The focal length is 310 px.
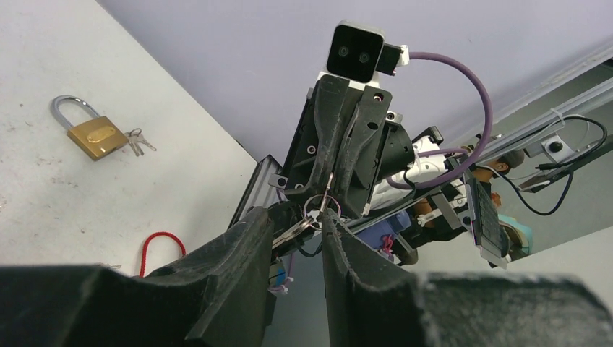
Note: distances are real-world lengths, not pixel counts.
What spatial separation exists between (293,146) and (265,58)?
509 mm

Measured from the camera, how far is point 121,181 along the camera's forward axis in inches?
18.12

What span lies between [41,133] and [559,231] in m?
2.954

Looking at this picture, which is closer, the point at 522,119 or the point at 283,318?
the point at 283,318

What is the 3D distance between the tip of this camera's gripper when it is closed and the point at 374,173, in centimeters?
10.8

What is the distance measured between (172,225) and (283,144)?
39.1 cm

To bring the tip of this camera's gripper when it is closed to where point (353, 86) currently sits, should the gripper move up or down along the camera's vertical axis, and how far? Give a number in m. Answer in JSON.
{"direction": "up", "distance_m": 0.095}

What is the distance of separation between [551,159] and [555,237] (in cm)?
213.1

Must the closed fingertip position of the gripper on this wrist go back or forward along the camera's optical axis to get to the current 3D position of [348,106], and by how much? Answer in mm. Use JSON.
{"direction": "forward", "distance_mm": 86}

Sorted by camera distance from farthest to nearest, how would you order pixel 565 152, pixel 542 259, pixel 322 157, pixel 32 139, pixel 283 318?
pixel 542 259, pixel 565 152, pixel 283 318, pixel 32 139, pixel 322 157

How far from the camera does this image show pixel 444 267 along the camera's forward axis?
2.649 m

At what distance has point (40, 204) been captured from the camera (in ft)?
1.183

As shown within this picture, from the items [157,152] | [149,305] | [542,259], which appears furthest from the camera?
[542,259]

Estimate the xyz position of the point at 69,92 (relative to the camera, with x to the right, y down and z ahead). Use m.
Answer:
(-0.355, -0.129, 0.466)

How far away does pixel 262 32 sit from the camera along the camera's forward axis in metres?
0.664

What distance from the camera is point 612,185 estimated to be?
2251 mm

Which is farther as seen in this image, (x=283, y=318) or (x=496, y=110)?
(x=496, y=110)

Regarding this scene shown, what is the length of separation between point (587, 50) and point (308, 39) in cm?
62.0

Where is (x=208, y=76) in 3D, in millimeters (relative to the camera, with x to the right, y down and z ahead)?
(-223, -235, 723)

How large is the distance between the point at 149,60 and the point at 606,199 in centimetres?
297.0

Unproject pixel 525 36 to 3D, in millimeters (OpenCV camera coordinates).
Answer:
(480, -307, 674)

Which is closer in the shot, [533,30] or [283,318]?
[283,318]

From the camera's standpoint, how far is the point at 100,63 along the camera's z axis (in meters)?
0.542

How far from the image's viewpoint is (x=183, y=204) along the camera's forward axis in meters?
0.530

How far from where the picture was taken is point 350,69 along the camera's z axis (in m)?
0.270

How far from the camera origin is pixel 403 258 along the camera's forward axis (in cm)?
181.2

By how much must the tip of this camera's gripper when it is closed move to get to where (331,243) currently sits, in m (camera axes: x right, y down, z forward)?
(0.013, 0.004, -0.052)
